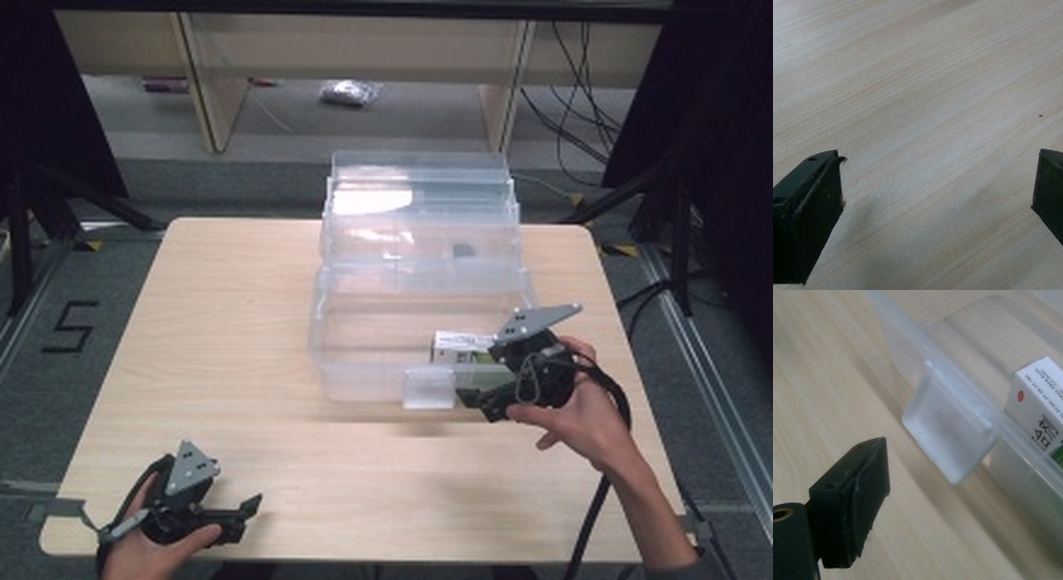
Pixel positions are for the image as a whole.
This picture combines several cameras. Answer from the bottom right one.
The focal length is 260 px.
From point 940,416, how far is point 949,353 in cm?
14.4

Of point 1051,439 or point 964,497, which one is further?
point 964,497

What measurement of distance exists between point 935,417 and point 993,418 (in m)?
0.05

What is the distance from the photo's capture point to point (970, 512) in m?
0.22

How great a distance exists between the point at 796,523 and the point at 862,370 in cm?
25.6

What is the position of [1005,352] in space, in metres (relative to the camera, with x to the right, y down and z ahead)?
(0.100, -0.095, 0.288)

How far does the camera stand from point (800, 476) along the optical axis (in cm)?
25.4

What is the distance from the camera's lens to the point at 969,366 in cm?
28.6

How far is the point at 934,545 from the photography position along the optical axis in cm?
21.0

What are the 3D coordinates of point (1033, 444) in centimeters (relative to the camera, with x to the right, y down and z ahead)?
(6.4, 0.5, 13.7)

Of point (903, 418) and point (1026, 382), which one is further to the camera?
point (903, 418)

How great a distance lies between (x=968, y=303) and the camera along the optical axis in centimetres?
33.1

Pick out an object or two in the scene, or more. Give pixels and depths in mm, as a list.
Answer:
- white medicine box [1057, 419]: 142 mm

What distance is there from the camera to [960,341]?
304 mm

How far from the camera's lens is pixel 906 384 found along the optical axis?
286 mm

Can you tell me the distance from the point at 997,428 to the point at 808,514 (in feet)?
0.35

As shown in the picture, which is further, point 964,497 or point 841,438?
point 841,438

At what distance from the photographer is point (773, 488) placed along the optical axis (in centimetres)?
25.2
